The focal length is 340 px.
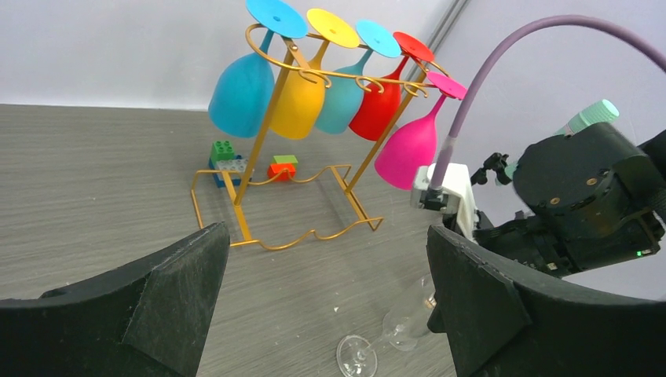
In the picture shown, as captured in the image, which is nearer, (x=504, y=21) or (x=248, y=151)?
(x=248, y=151)

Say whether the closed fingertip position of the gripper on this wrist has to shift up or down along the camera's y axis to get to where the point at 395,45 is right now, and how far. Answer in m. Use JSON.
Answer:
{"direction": "up", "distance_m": 0.228}

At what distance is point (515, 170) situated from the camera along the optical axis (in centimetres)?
23.8

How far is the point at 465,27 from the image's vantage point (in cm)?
91.0

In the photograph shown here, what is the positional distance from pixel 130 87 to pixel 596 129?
749 mm

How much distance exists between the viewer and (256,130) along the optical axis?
471 mm

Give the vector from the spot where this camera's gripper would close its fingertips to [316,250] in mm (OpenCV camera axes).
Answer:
(-28, 93, 469)

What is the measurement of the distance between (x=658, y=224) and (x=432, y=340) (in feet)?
1.388

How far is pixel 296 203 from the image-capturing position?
68.1 centimetres

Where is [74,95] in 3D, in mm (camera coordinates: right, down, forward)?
(-485, -177, 629)

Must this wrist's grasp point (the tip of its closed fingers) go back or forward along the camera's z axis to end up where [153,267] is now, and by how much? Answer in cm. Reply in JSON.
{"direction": "back", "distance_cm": 5.8}

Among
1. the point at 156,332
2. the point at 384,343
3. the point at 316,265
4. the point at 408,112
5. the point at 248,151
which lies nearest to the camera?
the point at 156,332

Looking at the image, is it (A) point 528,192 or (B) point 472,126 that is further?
(B) point 472,126

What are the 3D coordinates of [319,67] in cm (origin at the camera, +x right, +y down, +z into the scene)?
(-1.9, -16.9, 46.6)

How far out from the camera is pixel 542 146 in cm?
23.3

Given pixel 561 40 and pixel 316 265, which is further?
pixel 561 40

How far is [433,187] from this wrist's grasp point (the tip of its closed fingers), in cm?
15.8

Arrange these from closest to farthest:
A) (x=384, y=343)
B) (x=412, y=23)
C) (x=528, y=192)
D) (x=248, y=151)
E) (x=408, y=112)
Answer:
(x=528, y=192) < (x=384, y=343) < (x=248, y=151) < (x=412, y=23) < (x=408, y=112)

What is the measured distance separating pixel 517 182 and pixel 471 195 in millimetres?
71

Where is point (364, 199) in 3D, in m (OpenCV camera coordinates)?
(0.071, 0.022, 0.776)

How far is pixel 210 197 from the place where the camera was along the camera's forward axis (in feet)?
1.995

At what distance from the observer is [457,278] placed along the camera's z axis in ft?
0.371

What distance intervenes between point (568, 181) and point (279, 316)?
0.423 metres

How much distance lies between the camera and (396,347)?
0.550 meters

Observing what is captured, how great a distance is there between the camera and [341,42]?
41.8 centimetres

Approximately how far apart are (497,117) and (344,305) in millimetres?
635

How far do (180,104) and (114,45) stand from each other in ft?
0.566
